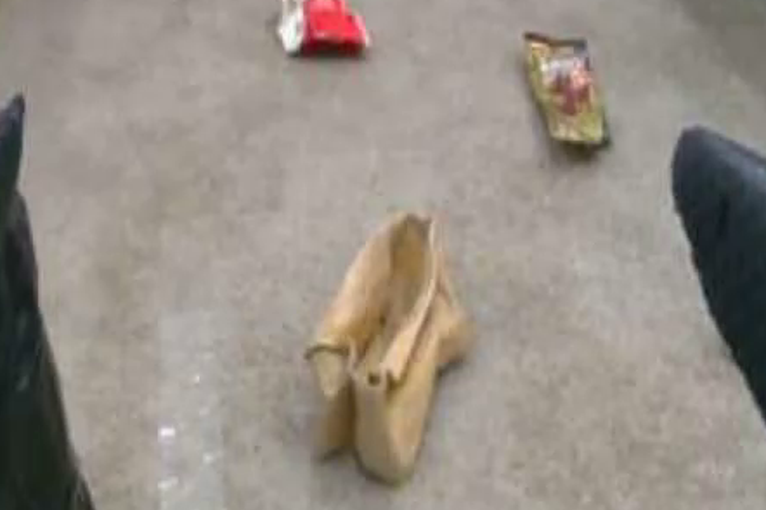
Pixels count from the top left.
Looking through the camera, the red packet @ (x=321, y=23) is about 106.4 cm away.
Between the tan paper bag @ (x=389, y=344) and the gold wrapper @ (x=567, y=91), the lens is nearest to the tan paper bag.
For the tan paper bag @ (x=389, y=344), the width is 9.8 cm.
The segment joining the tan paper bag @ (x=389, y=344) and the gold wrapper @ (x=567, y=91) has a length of 43.5 cm.
